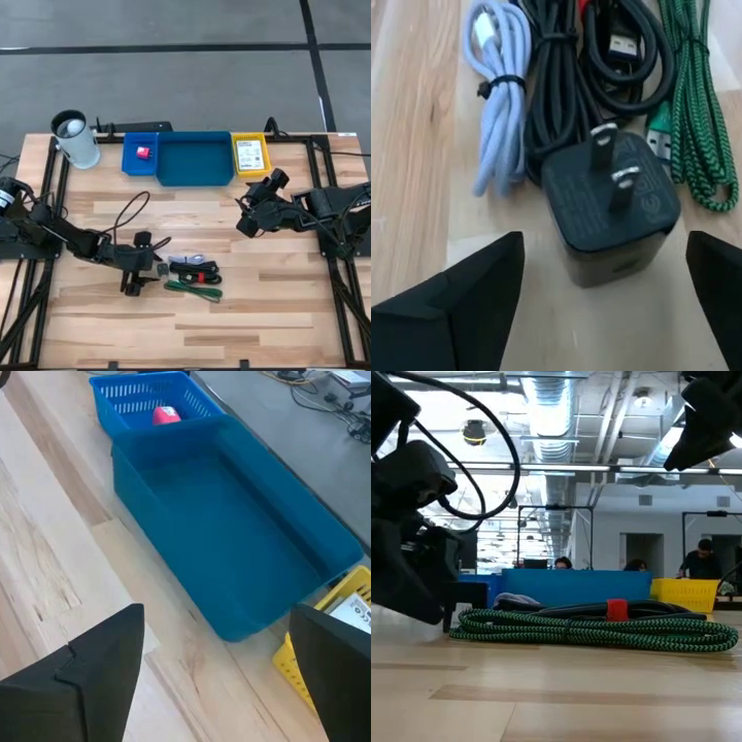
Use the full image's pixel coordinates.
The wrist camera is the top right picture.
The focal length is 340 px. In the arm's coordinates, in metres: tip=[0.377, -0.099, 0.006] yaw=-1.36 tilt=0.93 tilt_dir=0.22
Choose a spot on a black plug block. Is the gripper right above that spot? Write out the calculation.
Black plug block: pixel (609, 206)
Spot straight below the gripper: (608, 247)
Gap right in the image ≈ -0.002 m
Gap up in the image ≈ -0.001 m
Image right, in the arm's axes = (cos(yaw), sin(yaw)) = (cos(-1.36), sin(-1.36)) = (0.209, -0.978)
Image up, in the arm's axes = (-sin(yaw), cos(yaw)) = (0.978, 0.209)
Move = gap right × image right + gap up × image up = -0.002 × (0.209, -0.978) + (-0.001) × (0.978, 0.209) = (-0.001, 0.002) m
Target = tip + move = (0.377, -0.099) + (-0.001, 0.002) = (0.376, -0.097) m
Length of the move = √((-0.001)² + 0.002²) = 0.002 m
Lined up (within 0.02 m)? 0.002 < 0.02, so yes
